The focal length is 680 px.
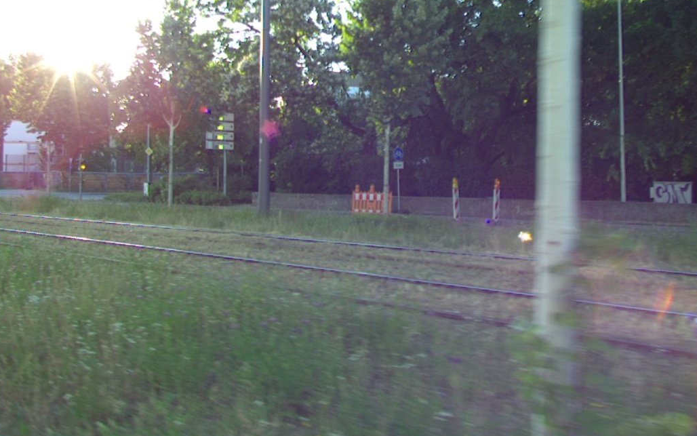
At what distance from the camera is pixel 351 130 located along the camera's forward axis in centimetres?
3961

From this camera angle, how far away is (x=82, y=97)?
103 ft

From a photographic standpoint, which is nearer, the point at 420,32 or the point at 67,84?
the point at 420,32

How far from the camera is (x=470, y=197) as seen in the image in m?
29.4

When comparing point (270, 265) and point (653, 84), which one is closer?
point (270, 265)

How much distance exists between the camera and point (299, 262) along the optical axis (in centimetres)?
1014

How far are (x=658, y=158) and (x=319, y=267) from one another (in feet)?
63.5

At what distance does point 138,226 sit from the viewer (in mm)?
18650

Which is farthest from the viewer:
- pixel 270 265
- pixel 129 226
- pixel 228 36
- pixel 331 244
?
pixel 228 36

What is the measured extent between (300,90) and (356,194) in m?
7.86

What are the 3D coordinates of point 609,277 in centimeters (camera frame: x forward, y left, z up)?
(885, -338, -74)

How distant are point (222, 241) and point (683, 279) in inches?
336

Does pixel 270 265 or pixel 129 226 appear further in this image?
pixel 129 226

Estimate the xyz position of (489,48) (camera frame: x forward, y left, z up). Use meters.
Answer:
(25.10, -5.33, 6.21)

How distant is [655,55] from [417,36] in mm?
16934

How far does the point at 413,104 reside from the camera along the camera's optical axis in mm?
17727

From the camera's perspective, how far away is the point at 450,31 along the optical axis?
16736 millimetres

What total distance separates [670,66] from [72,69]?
25.7 metres

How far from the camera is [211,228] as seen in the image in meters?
17.5

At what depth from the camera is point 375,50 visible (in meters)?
16.6

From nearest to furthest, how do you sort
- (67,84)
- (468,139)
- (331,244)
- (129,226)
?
(331,244)
(129,226)
(67,84)
(468,139)

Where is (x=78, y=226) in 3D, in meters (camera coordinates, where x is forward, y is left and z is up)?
(18.62, 7.42, -0.21)

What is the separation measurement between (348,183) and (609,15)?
1450cm
